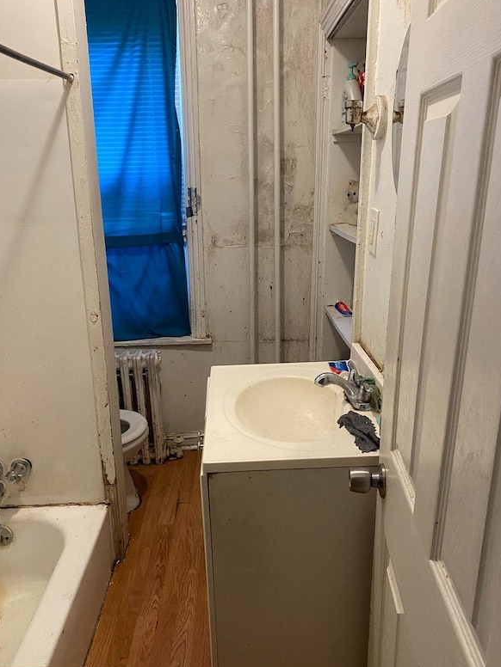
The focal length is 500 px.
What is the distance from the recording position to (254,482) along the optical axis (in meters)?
1.15

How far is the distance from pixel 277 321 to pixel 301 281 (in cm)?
25

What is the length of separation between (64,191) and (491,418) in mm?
1504

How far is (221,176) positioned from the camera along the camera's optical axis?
2.45 metres

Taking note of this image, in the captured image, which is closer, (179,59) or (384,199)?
(384,199)

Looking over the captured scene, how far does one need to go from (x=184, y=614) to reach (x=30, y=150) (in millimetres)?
1628

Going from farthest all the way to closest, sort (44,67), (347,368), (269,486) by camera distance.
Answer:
(347,368) → (44,67) → (269,486)

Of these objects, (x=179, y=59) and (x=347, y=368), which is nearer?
(x=347, y=368)

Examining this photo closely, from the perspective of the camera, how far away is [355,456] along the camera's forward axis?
1141 millimetres

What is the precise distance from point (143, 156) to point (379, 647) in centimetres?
218

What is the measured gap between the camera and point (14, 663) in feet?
4.21

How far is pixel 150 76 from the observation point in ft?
7.61

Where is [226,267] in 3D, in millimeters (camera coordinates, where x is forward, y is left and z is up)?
(2581, 120, 337)

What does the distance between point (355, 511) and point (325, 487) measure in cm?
9

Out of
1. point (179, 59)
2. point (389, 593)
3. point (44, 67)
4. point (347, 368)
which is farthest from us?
point (179, 59)

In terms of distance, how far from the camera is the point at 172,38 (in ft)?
7.48

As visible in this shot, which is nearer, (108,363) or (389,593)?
(389,593)

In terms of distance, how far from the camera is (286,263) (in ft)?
8.52

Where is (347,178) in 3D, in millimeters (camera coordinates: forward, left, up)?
(2204, -424, 680)

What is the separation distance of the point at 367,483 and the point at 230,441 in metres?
0.38

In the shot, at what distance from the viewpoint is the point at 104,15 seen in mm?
2240

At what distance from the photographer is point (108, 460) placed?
6.13 ft

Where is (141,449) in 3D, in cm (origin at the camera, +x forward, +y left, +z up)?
(257, 56, -59)
